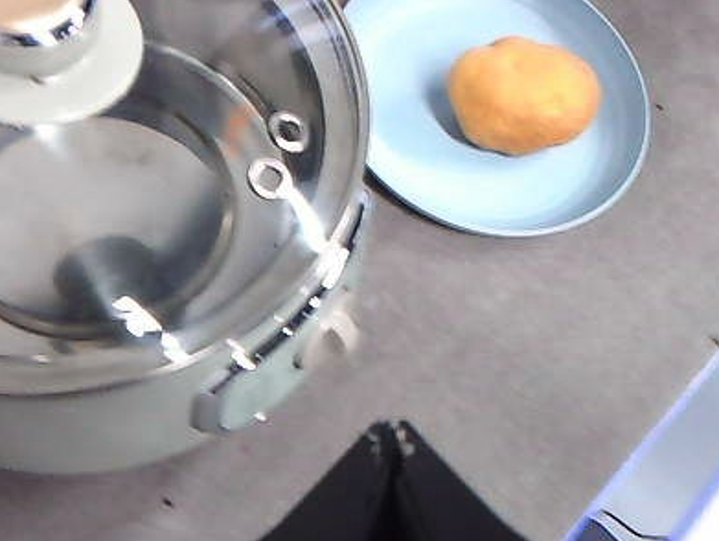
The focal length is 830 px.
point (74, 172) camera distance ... 40.4 cm
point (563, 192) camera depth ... 50.1 cm
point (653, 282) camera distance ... 49.1 cm
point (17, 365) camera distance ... 28.5 cm
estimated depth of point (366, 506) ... 10.1 cm
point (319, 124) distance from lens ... 35.6 cm
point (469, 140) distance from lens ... 49.9 cm
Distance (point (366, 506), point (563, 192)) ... 42.5 cm
